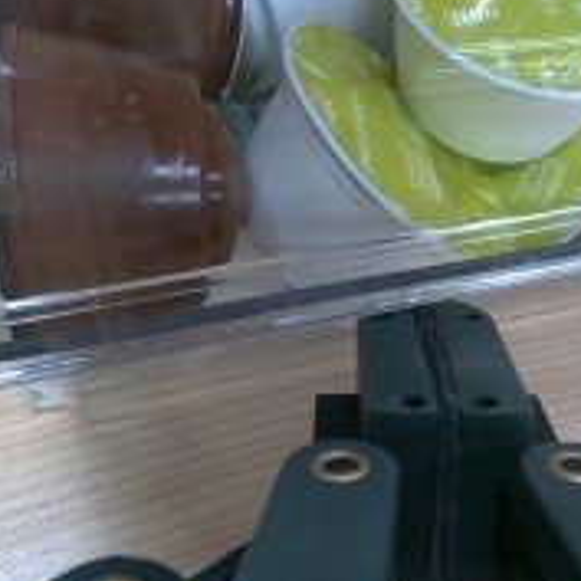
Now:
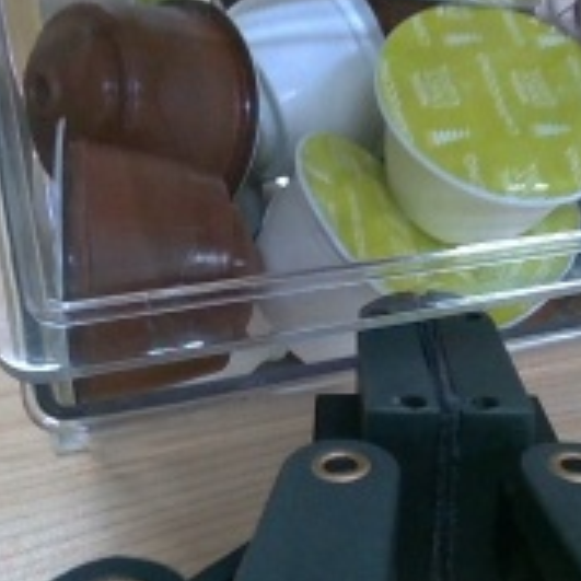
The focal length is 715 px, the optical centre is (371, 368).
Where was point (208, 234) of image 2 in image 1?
[178, 150]
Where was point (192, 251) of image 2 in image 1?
[157, 165]
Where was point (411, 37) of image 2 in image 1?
out of view
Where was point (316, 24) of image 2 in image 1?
out of view
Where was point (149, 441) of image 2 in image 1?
[135, 396]
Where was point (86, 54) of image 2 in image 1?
out of view
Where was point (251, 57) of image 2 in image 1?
out of view
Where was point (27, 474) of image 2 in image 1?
out of view
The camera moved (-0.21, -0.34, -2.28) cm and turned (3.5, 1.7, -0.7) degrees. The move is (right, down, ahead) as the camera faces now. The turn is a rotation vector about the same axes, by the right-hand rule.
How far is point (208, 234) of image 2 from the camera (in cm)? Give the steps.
Match in image 1: (178, 150)
Lens distortion: small
With the camera's turn undone = (178, 150) rotated by (-3.5, -1.7, 0.7) degrees = (161, 193)
Shift in x = 161 - 208 = -47 px
Pixels from centre = 161 - 371 = -210 px
Depth = (focal length · move right - pixels from centre · move ahead) / shift = (715 · (-0.21) - (-210) · (-2.28)) / (-47) = (-150.15 - 478.8) / (-47) = -628.95 / (-47) = 13.4 cm
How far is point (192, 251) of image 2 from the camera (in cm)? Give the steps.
Match in image 1: (157, 165)
Lens distortion: small
With the camera's turn undone = (157, 165) rotated by (-3.5, -1.7, 0.7) degrees = (139, 207)
Shift in x = 139 - 192 = -53 px
Pixels from centre = 139 - 371 = -232 px
Depth = (focal length · move right - pixels from centre · move ahead) / shift = (715 · (-0.21) - (-232) · (-2.28)) / (-53) = (-150.15 - 528.96) / (-53) = -679.11 / (-53) = 12.8 cm
